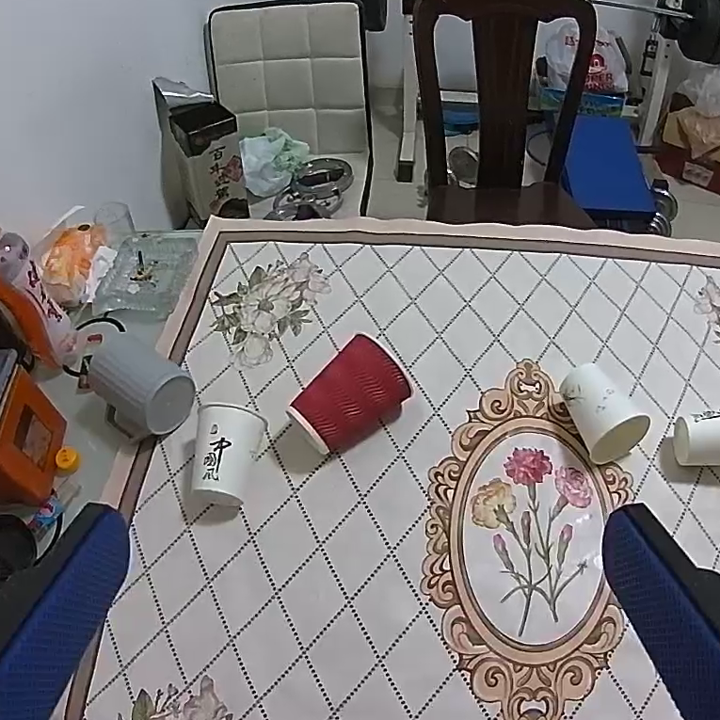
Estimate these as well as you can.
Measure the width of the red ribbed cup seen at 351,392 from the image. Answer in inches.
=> About 4.3 in across.
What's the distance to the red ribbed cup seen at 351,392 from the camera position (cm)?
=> Roughly 58.4 cm from the viewpoint.
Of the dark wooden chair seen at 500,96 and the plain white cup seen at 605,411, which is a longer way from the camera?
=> I'd go with the dark wooden chair.
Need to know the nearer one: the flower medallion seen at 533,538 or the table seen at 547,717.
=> I'd say the table.
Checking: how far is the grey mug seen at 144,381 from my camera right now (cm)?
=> Roughly 59.5 cm from the viewpoint.
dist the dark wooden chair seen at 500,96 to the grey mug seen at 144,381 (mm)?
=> Around 1083 mm.
